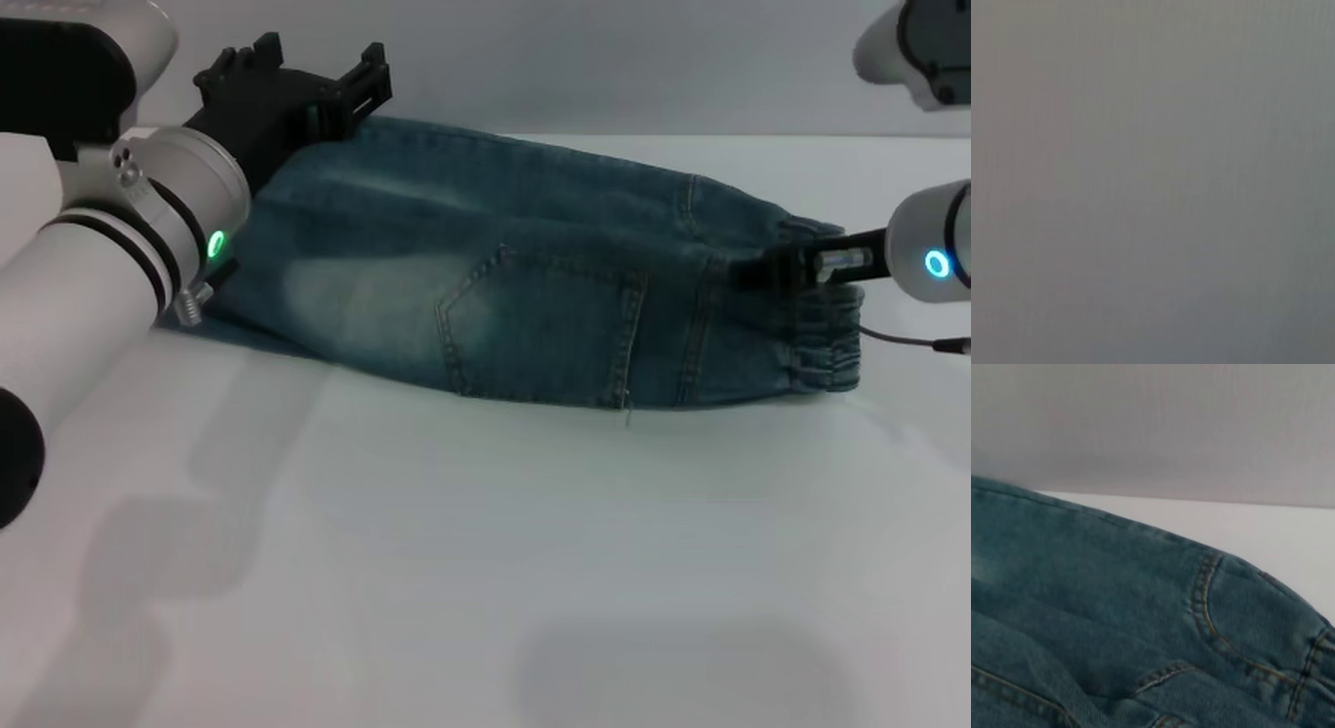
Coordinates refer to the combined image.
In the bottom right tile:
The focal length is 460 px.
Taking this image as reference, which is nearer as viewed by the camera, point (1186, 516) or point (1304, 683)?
point (1304, 683)

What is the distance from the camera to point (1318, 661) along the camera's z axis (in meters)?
0.311

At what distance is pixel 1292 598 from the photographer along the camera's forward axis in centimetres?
34.2

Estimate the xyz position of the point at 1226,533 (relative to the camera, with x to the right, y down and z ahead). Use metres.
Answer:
(0.064, -0.011, 0.407)

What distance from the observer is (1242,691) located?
0.309 meters

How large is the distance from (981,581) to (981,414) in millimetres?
139

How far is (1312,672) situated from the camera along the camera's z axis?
12.17 inches

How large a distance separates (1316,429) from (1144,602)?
17.8 centimetres

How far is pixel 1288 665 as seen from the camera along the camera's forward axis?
31.6cm

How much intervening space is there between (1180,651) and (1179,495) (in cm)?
16.6

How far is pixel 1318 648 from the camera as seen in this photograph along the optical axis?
1.032ft

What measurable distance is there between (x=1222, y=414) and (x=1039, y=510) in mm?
184

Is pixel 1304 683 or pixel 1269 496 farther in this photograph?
pixel 1269 496

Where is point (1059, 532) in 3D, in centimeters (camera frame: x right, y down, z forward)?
(-8.2, -1.2, 40.2)

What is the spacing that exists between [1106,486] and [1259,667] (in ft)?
0.744

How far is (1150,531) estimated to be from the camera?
0.388 meters

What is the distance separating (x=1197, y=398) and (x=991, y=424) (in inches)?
7.17

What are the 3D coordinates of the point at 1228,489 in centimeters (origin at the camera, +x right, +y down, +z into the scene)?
(6.9, -5.2, 42.2)

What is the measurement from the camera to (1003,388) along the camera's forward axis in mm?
346

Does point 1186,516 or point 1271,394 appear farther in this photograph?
point 1186,516

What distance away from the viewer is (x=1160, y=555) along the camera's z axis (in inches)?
14.82
